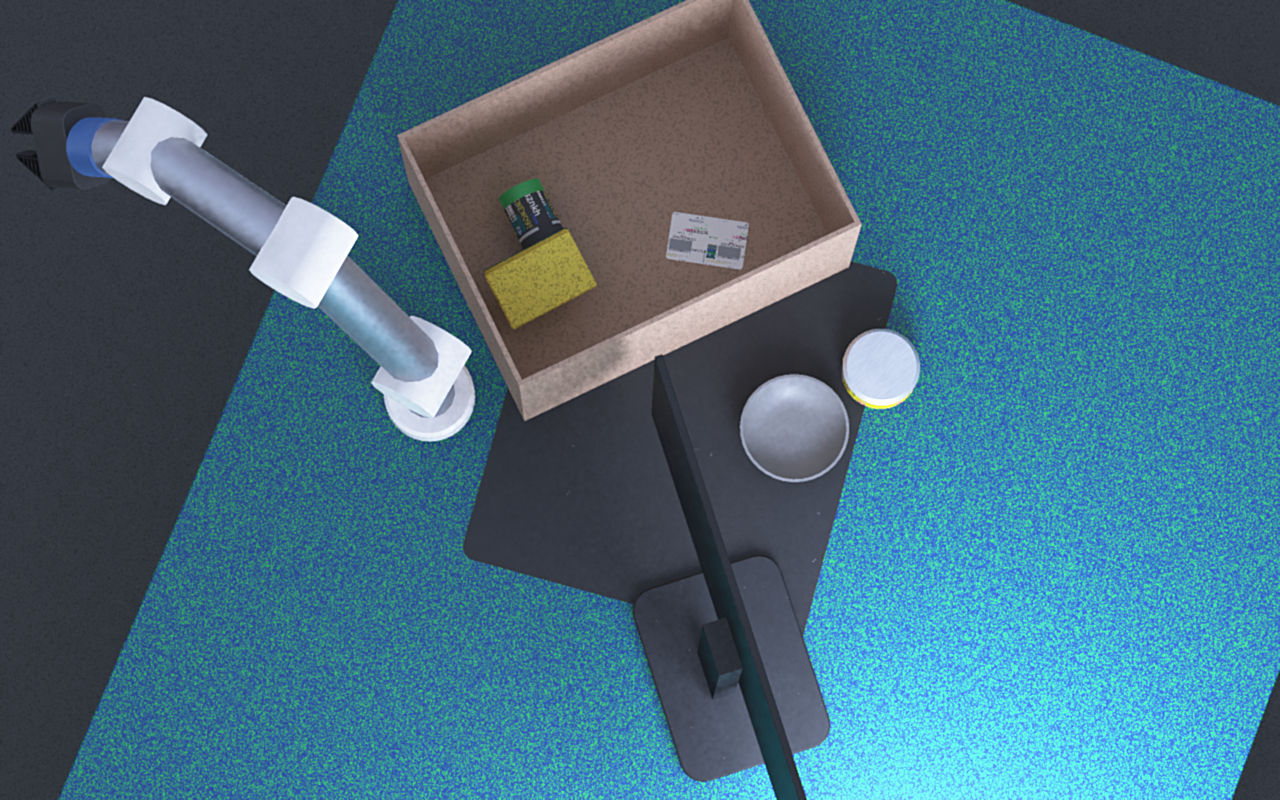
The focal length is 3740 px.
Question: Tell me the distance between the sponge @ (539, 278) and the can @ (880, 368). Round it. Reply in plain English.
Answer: My estimate is 0.4 m.

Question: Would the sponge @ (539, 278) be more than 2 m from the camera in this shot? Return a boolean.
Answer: True

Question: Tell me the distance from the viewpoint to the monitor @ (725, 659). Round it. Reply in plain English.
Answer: 3.8 m or so.

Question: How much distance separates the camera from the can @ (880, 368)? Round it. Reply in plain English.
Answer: Approximately 4.1 m.

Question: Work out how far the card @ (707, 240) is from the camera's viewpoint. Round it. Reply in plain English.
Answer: Estimated at 4.2 m.

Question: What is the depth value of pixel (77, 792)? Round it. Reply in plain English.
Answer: I'd say 4.1 m.

